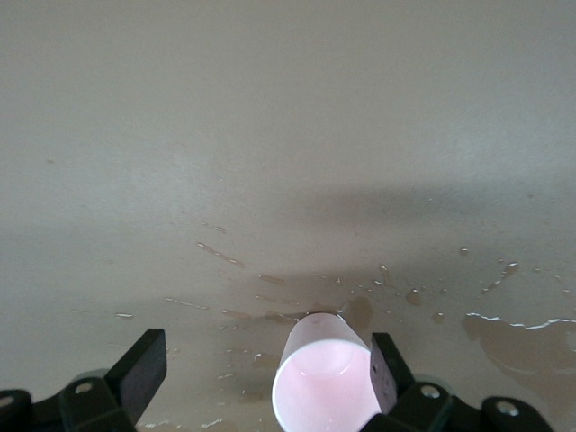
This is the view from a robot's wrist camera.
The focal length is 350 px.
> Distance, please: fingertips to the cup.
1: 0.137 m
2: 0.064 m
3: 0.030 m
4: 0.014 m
1
